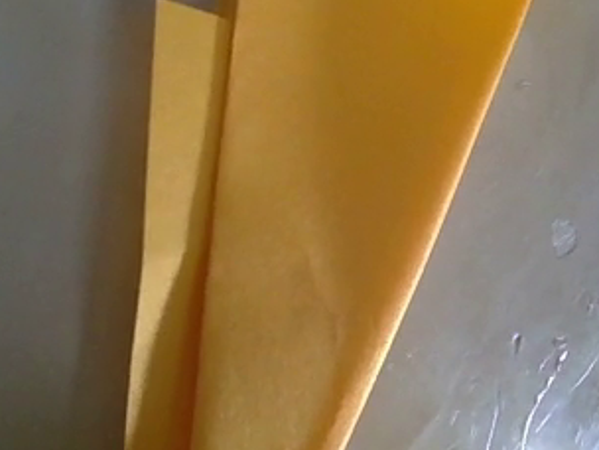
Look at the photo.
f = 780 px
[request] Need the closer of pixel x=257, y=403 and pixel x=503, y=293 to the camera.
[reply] pixel x=257, y=403
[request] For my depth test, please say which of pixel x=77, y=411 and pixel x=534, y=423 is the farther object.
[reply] pixel x=534, y=423
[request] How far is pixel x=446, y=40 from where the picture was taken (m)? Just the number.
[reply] 0.100
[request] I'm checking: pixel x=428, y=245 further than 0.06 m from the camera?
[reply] Yes
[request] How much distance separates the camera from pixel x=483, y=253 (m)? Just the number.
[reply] 0.112
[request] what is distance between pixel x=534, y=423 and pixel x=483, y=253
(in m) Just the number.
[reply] 0.034
